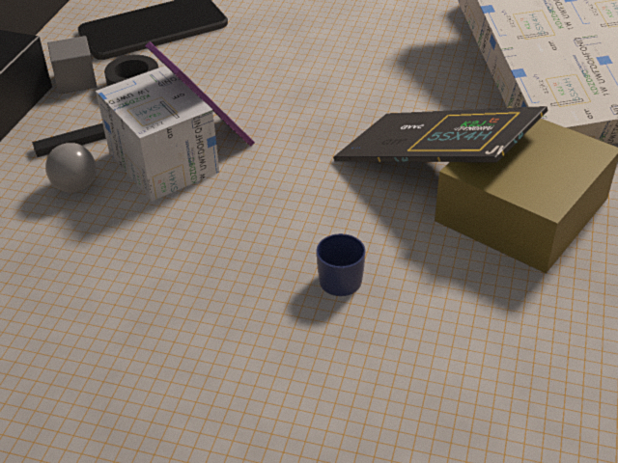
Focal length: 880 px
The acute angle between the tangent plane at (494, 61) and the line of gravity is 0 degrees.
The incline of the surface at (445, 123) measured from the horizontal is 25 degrees.
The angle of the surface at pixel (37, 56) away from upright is 0 degrees.
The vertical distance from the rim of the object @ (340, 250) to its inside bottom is 1.1 inches.
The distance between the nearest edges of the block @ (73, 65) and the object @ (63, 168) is 4.8 inches.
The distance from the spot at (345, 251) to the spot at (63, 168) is 9.2 inches.
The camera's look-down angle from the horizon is 43 degrees.
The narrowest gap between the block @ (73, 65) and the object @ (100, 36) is 0.6 inches.
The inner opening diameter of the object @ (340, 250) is 1.3 inches.
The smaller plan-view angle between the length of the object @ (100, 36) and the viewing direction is 64 degrees.
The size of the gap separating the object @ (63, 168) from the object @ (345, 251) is 8.1 inches.
